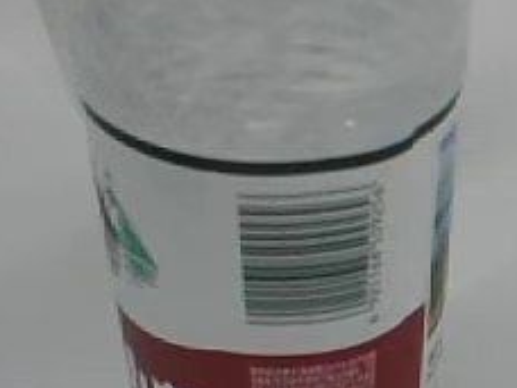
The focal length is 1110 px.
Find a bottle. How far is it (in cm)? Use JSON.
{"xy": [266, 17], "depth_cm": 15.5}
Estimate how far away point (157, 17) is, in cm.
15.4
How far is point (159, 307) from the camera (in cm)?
18.5
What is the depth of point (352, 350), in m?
0.189
